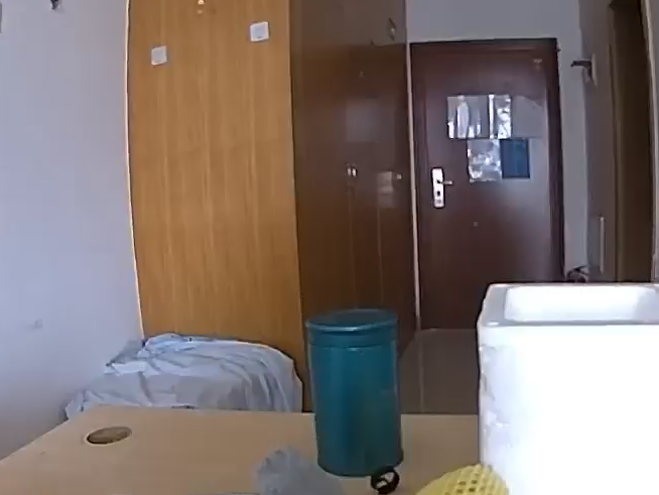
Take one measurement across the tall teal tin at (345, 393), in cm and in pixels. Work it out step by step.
Real span ≈ 7.9 cm
Edge pixels: (312, 395), (398, 391)
Span in the image = √((398 − 312)² + (395 − 391)²) = 86 px
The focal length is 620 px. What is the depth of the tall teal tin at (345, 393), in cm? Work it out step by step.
Distance = focal length × real span ÷ span in the image = 620 × 7.9 ÷ 86 = 57.0 cm
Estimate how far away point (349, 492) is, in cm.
53.0
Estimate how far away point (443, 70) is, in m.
3.946
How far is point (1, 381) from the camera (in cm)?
126.8
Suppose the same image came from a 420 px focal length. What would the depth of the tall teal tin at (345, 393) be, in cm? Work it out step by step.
Distance = focal length × real span ÷ span in the image = 420 × 7.9 ÷ 86 = 38.6 cm
